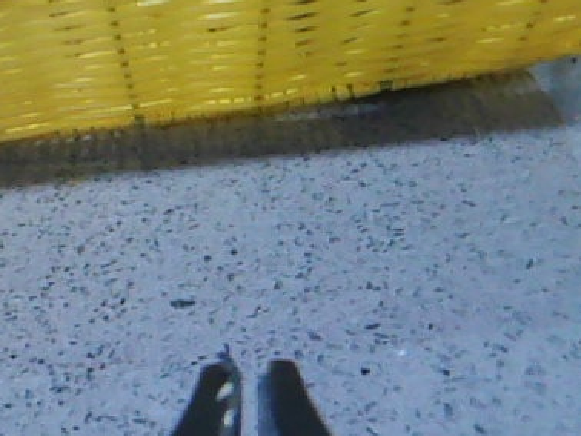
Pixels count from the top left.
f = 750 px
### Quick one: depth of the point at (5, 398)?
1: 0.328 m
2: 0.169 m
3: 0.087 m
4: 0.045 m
2

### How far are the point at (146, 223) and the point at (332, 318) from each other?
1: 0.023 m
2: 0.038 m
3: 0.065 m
3

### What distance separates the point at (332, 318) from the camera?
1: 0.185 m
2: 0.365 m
1

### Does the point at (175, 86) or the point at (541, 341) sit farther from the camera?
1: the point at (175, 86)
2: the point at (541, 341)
1

